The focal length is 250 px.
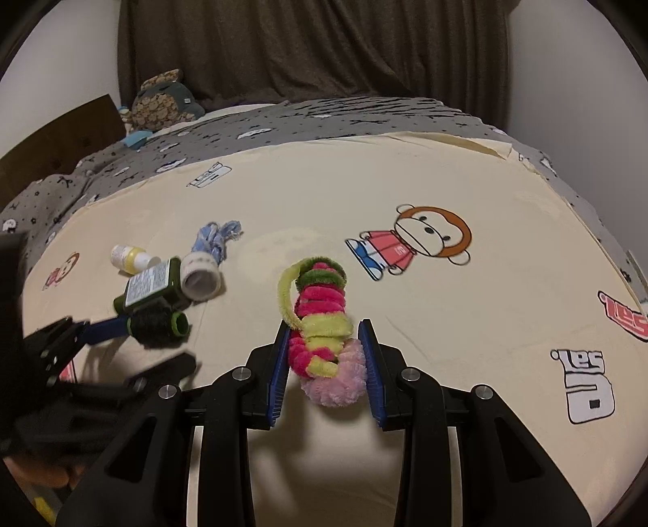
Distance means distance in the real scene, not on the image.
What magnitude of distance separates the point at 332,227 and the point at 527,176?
329mm

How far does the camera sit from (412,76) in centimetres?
104.8

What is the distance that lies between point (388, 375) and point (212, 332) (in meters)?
0.134

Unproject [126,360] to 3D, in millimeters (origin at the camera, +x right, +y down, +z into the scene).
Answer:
(-161, 78, 145)

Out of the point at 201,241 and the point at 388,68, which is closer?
the point at 201,241

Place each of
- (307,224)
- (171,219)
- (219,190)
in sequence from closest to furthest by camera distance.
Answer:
(307,224) < (171,219) < (219,190)

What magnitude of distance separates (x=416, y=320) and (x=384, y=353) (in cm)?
7.5

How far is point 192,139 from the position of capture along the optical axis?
0.688 meters

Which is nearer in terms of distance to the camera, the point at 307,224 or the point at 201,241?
the point at 201,241

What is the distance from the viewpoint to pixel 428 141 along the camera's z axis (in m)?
0.379

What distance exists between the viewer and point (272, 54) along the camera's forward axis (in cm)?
97.5

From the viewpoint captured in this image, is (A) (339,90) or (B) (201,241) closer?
(B) (201,241)

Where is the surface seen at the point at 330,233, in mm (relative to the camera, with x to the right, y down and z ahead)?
(6, -27, 227)

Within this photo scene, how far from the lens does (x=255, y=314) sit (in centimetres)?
17.1

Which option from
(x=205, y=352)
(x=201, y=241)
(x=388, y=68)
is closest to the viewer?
(x=205, y=352)

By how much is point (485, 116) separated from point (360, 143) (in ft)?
4.378

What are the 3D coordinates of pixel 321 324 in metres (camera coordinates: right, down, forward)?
(-0.001, 0.026, 0.104)

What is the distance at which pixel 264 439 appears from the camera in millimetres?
108

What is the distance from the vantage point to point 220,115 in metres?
1.094

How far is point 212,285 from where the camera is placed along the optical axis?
182 millimetres

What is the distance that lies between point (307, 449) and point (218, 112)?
5.130 ft

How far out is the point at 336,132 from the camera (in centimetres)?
45.0

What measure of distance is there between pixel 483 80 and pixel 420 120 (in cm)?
109.7
